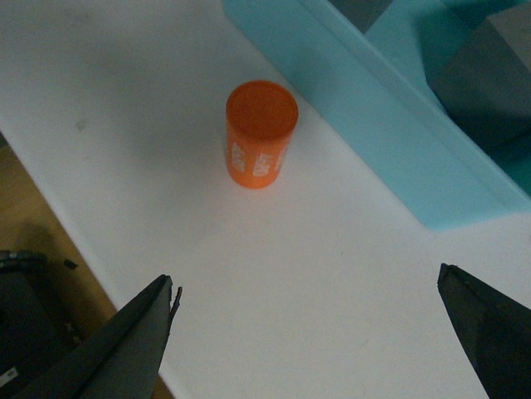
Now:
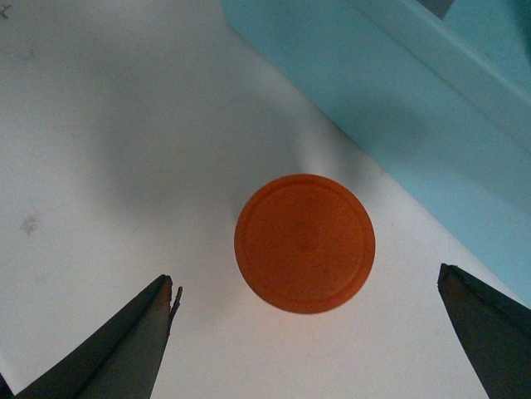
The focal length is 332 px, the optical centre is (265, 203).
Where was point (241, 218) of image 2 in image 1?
[230, 98]
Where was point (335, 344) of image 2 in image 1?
[280, 216]
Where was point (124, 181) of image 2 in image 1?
[147, 104]
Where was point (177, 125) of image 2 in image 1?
[186, 74]
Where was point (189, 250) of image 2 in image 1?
[189, 151]
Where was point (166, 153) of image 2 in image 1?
[177, 90]
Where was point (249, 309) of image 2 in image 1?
[225, 190]
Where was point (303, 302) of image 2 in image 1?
[259, 138]
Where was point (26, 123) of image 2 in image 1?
[82, 60]
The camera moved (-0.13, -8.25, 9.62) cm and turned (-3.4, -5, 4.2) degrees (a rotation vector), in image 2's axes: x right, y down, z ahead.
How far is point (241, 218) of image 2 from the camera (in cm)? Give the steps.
In image 1: (230, 98)
Lens distortion: small
With the camera's turn undone = (230, 98) rotated by (3.4, 5, -4.2) degrees = (250, 79)
Shift in y = 79 − 218 = -139 px
Pixels from centre = 79 − 203 = -124 px
Depth = (focal length × move down − pixels from centre × move ahead) ÷ shift = (332 × (-8.25) − (-124) × 9.62) ÷ (-139) = (-2739 − (-1192.88)) ÷ (-139) = -1546.12 ÷ (-139) = 11.1 cm
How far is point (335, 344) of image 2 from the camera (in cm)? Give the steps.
In image 1: (280, 216)
Lens distortion: small
With the camera's turn undone = (280, 216) rotated by (3.4, 5, -4.2) degrees = (309, 194)
Shift in y = 194 − 344 = -150 px
Pixels from centre = 194 − 203 = -9 px
Depth = (focal length × move down − pixels from centre × move ahead) ÷ shift = (332 × (-8.25) − (-9) × 9.62) ÷ (-150) = (-2739 − (-86.58)) ÷ (-150) = -2652.42 ÷ (-150) = 17.7 cm
